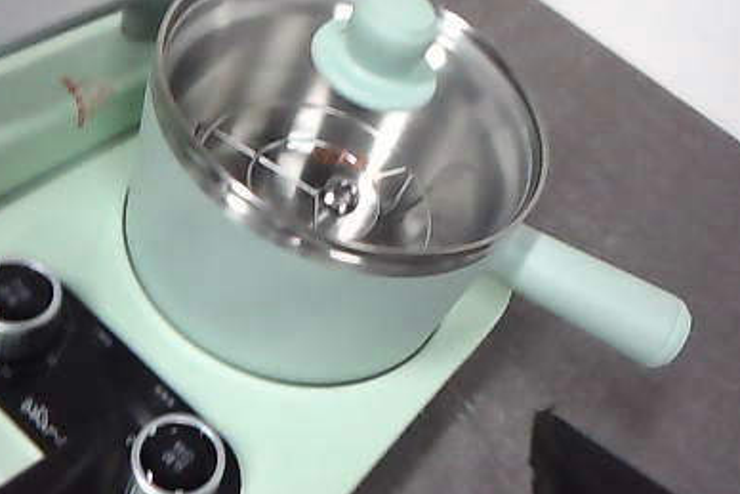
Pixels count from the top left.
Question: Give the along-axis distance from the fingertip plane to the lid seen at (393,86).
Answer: 20.4 centimeters

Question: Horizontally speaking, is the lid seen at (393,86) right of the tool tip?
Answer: yep

